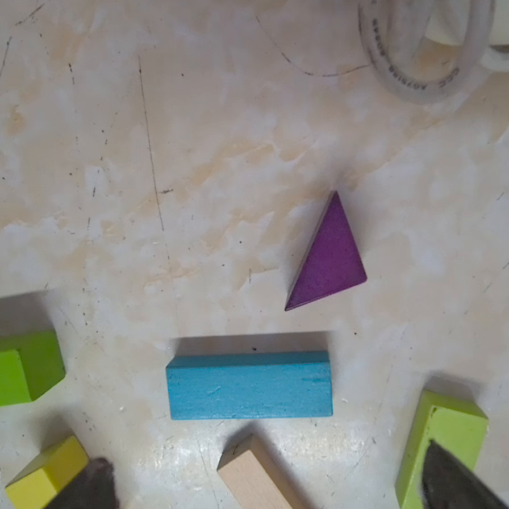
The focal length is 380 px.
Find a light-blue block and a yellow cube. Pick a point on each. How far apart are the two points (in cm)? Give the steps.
Light-blue block: at (238, 386), depth ~ 20.7 cm
Yellow cube: at (56, 466), depth ~ 21.9 cm
Difference in the image plane ~ 11.5 cm
Depth difference = 21.9 - 20.7 = 1.2 cm
Straight-line distance = sqrt(difference in the image plane**2 + depth difference**2) = sqrt(11.5**2 + 1.2**2) = 11.6 cm
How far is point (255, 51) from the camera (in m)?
0.198
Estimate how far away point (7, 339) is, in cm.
22.7
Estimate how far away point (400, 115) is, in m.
0.195
